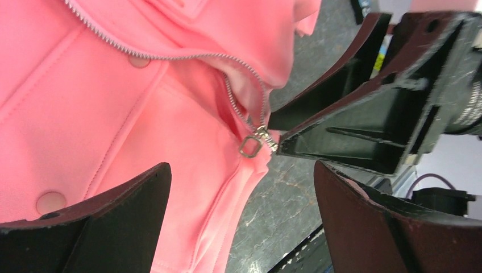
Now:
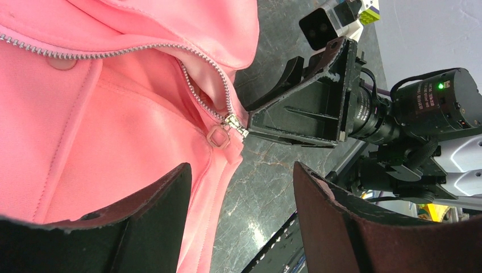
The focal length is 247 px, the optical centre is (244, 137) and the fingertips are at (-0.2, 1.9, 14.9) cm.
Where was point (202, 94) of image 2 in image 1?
[240, 106]
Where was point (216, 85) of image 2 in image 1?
[254, 98]
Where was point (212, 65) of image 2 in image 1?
[256, 78]
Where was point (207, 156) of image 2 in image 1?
[237, 161]
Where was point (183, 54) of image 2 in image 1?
[230, 69]
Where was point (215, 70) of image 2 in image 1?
[257, 83]
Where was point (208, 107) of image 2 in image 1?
[244, 118]
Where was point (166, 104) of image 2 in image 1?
[209, 110]
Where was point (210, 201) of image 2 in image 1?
[232, 207]
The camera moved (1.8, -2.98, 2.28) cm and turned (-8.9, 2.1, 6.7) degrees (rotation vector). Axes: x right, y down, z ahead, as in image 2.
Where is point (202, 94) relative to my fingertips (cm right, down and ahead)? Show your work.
In image 1: (240, 106)
Lens distortion: small
Corrected for the turn = (240, 106) rotated by (8.9, -2.1, -6.7) degrees = (225, 67)
Disparity in y = 67 - 94 = -27 px
Pixels from centre = 67 - 137 = -70 px
Depth = (focal length * move down - pixels from centre * move ahead) / disparity = (247 * (-2.98) - (-70) * 2.28) / (-27) = (-736.06 - (-159.6)) / (-27) = -576.46 / (-27) = 21.4 cm
Right of the camera = (x - centre x) * depth / focal length = (202 - 244) * 21.4 / 247 = -3.6 cm
Down from the camera = (y - centre y) * depth / focal length = (94 - 137) * 21.4 / 247 = -3.7 cm
From the fingertips = (right, down, depth) - fingertips = (-3.6, -3.7, 21.4) - (-0.2, 1.9, 14.9) = (-3.4, -5.6, 6.5) cm
Between the fingers? no
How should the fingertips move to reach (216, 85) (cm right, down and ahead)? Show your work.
In image 1: (254, 98)
Lens distortion: small
Corrected for the turn = (254, 98) rotated by (8.9, -2.1, -6.7) degrees = (238, 57)
Disparity in y = 57 - 85 = -28 px
Pixels from centre = 57 - 137 = -80 px
Depth = (focal length * move down - pixels from centre * move ahead) / disparity = (247 * (-2.98) - (-80) * 2.28) / (-28) = (-736.06 - (-182.4)) / (-28) = -553.66 / (-28) = 19.8 cm
Right of the camera = (x - centre x) * depth / focal length = (216 - 244) * 19.8 / 247 = -2.2 cm
Down from the camera = (y - centre y) * depth / focal length = (85 - 137) * 19.8 / 247 = -4.2 cm
From the fingertips = (right, down, depth) - fingertips = (-2.2, -4.2, 19.8) - (-0.2, 1.9, 14.9) = (-2.0, -6.1, 4.9) cm
Between the fingers? no
